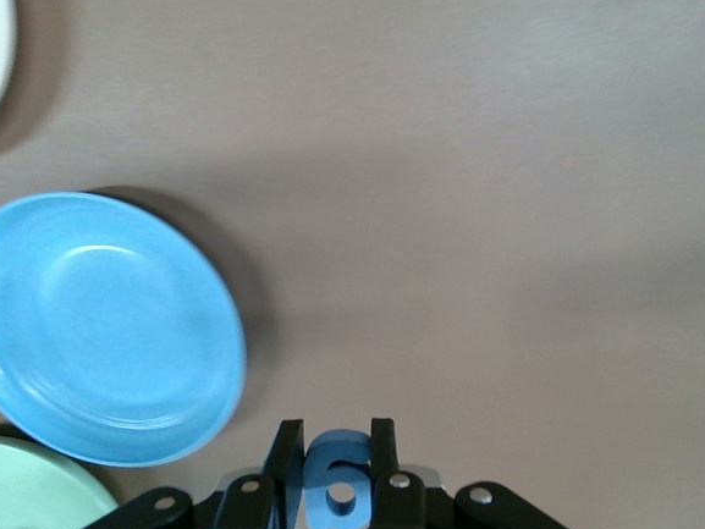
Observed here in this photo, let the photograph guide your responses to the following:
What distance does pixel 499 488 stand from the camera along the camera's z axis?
10.9 cm

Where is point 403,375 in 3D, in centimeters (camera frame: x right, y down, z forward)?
(3.6, 7.7, 32.5)

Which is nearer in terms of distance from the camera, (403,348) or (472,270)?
(472,270)

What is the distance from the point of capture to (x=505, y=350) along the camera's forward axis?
0.31 m

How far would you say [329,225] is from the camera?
298mm

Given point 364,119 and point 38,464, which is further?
point 38,464

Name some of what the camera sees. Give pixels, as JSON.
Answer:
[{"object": "blue letter", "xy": [337, 486]}]

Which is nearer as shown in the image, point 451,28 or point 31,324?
point 451,28

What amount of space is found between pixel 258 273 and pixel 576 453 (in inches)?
10.14

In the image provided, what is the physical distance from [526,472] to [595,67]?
273 mm

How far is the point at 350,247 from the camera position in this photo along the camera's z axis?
11.85 inches

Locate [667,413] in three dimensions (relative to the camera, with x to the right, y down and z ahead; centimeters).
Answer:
(21.6, 10.2, 31.2)

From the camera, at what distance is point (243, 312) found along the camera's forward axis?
32.3 cm

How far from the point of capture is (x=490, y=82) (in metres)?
0.26

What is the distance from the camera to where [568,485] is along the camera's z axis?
338 mm

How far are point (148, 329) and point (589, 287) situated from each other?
293mm

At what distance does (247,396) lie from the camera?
34.4 centimetres

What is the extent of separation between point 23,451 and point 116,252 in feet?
0.58
